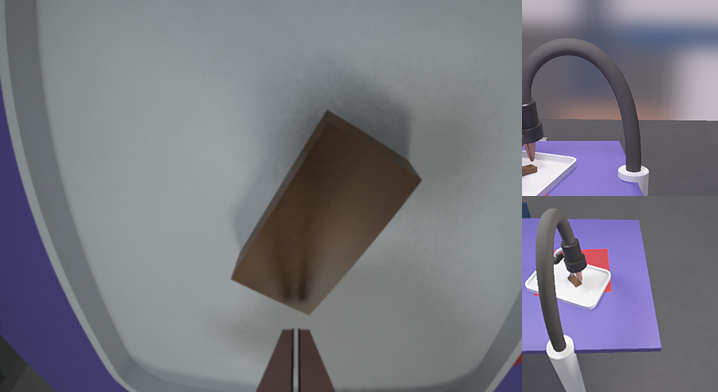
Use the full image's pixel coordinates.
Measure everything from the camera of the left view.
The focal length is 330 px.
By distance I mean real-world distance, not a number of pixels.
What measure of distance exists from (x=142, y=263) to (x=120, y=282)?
0.022 metres

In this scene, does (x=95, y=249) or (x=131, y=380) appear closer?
(x=95, y=249)

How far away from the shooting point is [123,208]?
127 millimetres

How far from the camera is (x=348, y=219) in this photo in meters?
0.095

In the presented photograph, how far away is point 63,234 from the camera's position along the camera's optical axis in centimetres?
12.8

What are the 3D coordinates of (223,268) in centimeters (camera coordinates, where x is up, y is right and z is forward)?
(-2.9, -1.5, 13.2)

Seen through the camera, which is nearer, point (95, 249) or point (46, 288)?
point (95, 249)

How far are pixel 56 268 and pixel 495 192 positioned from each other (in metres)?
0.182

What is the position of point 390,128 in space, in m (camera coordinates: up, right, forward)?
(0.021, 0.040, 0.096)

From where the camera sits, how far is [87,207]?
5.13 inches

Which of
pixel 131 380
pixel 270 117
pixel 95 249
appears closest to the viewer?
pixel 270 117

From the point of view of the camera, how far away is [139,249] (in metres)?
0.135

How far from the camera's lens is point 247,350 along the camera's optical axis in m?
0.154

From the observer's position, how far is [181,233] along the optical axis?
12.7 centimetres

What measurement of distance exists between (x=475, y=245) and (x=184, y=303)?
0.128 meters

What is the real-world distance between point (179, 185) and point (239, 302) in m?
0.058

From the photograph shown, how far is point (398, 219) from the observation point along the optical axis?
11.0 centimetres
